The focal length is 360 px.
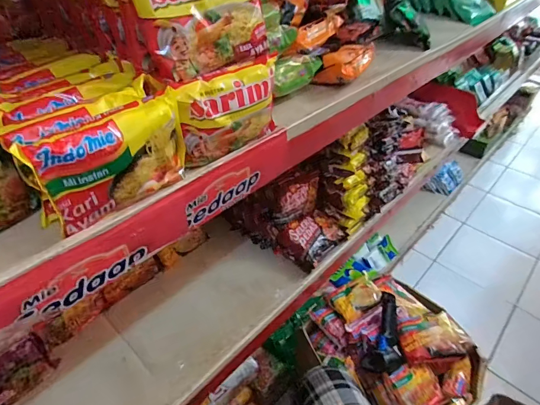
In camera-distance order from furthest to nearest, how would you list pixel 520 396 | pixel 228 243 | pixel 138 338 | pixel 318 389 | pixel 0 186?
pixel 520 396 → pixel 228 243 → pixel 138 338 → pixel 318 389 → pixel 0 186

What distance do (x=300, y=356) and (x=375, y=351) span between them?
30.7 cm

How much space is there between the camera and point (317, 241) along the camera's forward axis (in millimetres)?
788

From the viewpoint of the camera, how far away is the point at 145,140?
0.30 meters

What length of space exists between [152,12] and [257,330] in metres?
0.58

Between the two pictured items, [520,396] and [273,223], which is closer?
[273,223]

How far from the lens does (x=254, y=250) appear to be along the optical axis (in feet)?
2.82

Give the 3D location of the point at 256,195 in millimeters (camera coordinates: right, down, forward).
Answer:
(-30, -17, 802)

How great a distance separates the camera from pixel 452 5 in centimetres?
89.8

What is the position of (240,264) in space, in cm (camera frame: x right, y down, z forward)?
(-6.8, 14.5, 83.5)

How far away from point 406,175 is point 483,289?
0.70 metres

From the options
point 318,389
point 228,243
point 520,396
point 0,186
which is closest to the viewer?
point 0,186

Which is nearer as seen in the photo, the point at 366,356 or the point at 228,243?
the point at 366,356

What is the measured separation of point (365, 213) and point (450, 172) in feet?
3.55

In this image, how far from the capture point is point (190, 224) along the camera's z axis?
1.301ft

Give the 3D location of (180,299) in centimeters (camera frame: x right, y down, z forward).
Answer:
(-19.2, 20.8, 76.5)

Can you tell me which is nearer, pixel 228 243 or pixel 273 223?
pixel 273 223

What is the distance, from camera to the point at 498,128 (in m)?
1.96

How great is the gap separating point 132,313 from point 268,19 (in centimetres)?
60.9

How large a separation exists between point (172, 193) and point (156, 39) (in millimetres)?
142

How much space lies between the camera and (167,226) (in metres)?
0.37

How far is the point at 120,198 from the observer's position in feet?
1.01

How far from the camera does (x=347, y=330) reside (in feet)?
2.61
